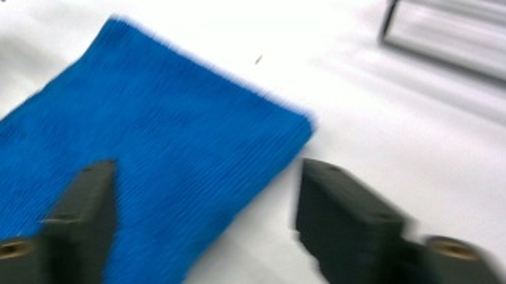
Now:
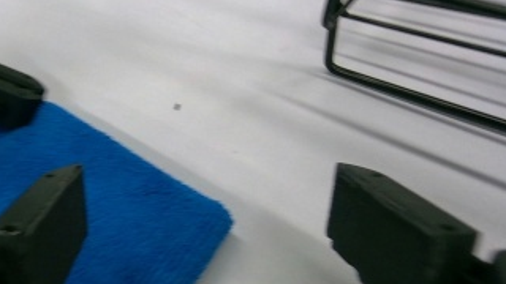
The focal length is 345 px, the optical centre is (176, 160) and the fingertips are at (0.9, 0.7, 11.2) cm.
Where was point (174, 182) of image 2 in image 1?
[260, 101]
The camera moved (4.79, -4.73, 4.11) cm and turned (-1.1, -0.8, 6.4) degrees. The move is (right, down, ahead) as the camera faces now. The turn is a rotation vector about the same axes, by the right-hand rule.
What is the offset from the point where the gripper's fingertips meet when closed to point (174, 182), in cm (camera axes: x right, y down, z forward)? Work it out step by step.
Match in image 1: (260, 101)
Lens distortion: small
With the camera's turn undone = (260, 101) rotated by (1.1, 0.8, -6.4) degrees = (258, 85)
Disparity in y = 85 - 182 = -97 px
Pixels from centre = 85 - 160 = -75 px
Depth = (focal length * move down - pixels from centre * move ahead) / disparity = (345 * (-4.73) - (-75) * 4.11) / (-97) = (-1631.85 - (-308.25)) / (-97) = -1323.6 / (-97) = 13.6 cm
Right of the camera = (x - centre x) * depth / focal length = (174 - 176) * 13.6 / 345 = -0.1 cm
Down from the camera = (y - centre y) * depth / focal length = (182 - 160) * 13.6 / 345 = 0.9 cm
From the fingertips = (right, down, depth) - fingertips = (-0.1, 0.9, 13.6) - (0.9, 0.7, 11.2) = (-1.0, 0.2, 2.4) cm
Between the fingers? no
